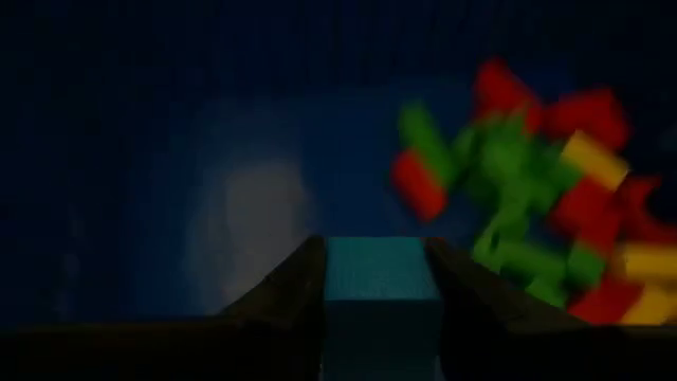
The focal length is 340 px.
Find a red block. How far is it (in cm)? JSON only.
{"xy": [424, 195], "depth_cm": 32.0}
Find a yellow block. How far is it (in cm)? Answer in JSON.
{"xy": [586, 153], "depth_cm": 33.8}
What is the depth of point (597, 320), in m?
0.28
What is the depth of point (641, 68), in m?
0.36
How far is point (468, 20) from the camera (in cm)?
35.1
